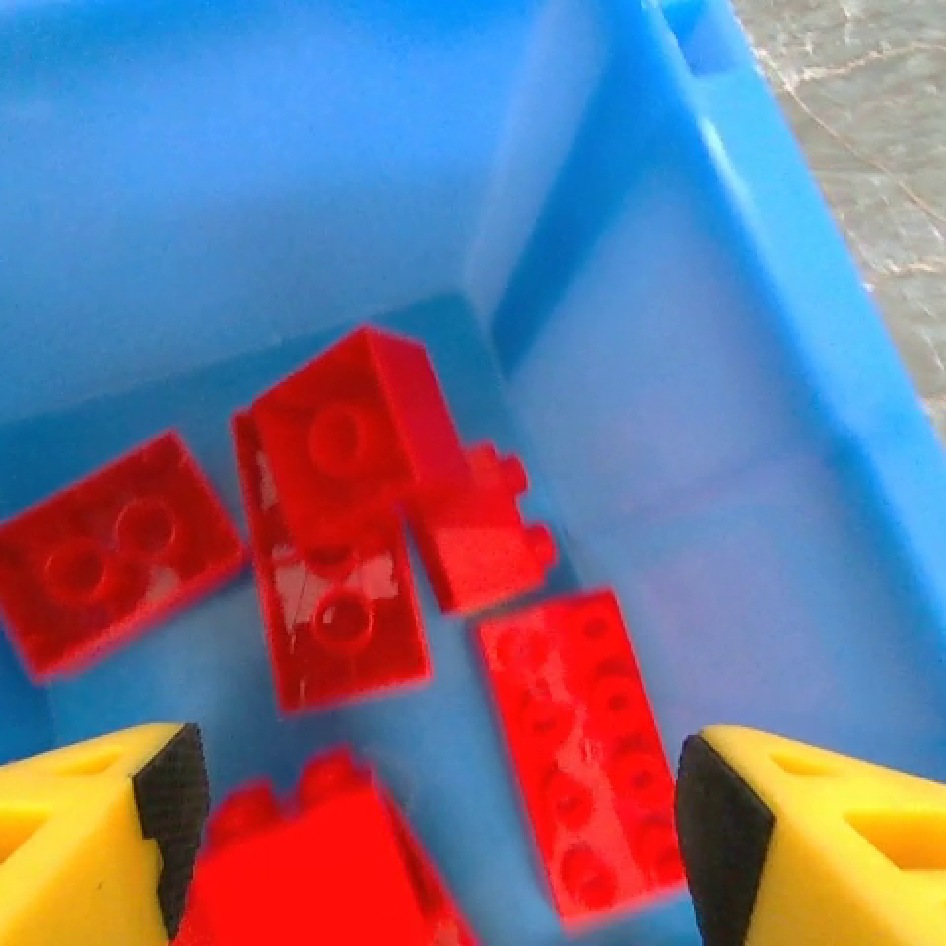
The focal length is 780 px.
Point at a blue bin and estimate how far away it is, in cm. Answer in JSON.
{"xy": [97, 215], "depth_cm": 12.5}
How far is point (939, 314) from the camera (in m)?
0.219
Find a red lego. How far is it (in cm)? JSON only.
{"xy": [136, 540], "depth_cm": 16.3}
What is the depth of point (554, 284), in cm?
16.2
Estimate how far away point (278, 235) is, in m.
0.149
